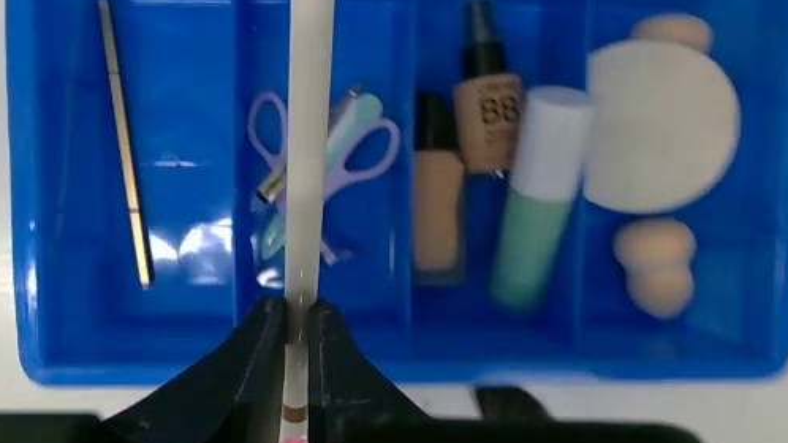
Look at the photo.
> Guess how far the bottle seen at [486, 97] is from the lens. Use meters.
0.306m
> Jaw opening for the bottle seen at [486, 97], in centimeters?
3.0cm
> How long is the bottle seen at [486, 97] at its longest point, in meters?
0.088m
